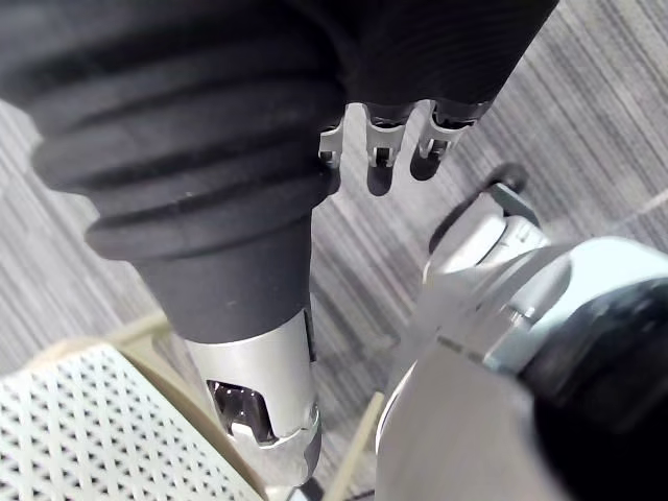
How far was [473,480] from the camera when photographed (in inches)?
4.14

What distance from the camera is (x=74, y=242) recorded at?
0.84 metres

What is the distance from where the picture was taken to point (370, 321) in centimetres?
62.7

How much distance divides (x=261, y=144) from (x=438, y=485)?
129 millimetres

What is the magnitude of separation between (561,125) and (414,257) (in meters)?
0.29

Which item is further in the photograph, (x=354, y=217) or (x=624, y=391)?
(x=354, y=217)

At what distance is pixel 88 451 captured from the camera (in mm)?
199

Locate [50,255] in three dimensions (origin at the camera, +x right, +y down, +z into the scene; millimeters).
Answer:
(-767, -19, 885)

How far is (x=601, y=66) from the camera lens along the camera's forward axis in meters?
0.44

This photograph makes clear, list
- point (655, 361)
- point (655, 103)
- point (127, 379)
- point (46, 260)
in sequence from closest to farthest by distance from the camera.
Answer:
point (655, 361), point (127, 379), point (655, 103), point (46, 260)

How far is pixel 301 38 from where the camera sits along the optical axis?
0.04 m

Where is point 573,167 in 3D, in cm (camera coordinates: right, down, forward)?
(37.9, -14.3, 47.7)

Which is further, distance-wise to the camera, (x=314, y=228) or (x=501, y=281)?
(x=314, y=228)

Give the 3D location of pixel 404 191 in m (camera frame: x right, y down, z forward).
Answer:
(0.141, -0.124, 0.556)

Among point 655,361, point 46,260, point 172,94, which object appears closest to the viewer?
point 172,94

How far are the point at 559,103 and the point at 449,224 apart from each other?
23.1 centimetres

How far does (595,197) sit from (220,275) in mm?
612

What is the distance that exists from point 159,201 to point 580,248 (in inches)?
6.56

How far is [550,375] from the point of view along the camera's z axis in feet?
0.42

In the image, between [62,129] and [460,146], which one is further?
[460,146]

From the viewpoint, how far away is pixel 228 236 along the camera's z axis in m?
0.05

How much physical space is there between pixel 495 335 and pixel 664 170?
0.54 m

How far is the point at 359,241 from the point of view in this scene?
599 mm
